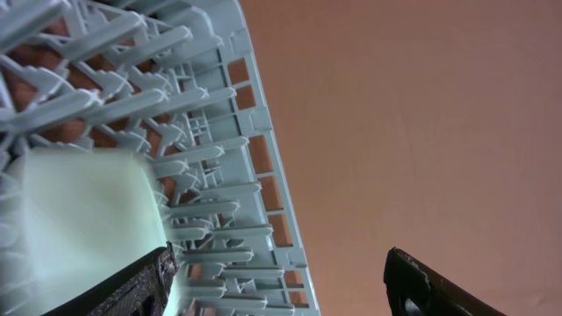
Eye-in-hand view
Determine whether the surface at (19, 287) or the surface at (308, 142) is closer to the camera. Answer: The surface at (19, 287).
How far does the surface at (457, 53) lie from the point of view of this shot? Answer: 41.7 cm.
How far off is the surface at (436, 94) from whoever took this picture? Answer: 43.5 cm.
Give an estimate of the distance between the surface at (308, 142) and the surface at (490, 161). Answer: 28.4 cm.
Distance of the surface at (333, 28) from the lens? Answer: 46.3 cm.
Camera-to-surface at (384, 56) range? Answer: 44.7 cm.
